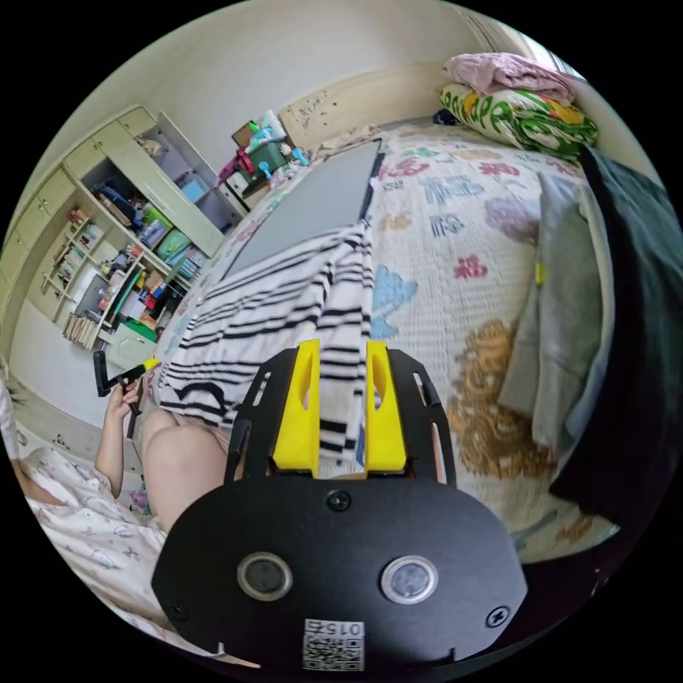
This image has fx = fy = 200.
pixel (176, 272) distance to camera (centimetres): 197.6
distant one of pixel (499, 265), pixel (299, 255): pixel (299, 255)
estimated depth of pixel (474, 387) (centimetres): 24.1
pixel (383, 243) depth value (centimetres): 43.2
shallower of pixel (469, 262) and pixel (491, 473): pixel (491, 473)
